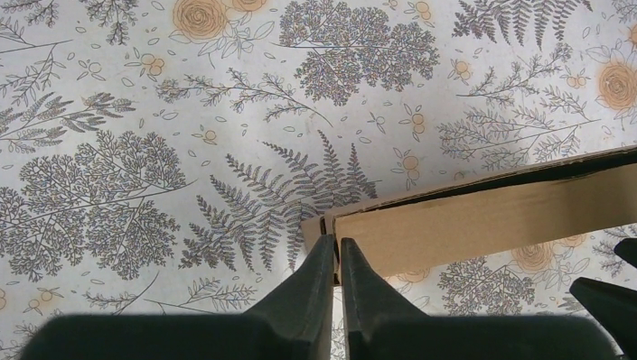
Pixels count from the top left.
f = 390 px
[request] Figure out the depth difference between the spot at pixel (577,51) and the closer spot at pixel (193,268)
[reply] Approximately 5.0 cm.
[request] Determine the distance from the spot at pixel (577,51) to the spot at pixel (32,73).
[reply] Approximately 44.0 cm.
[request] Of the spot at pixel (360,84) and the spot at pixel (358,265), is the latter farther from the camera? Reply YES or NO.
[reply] NO.
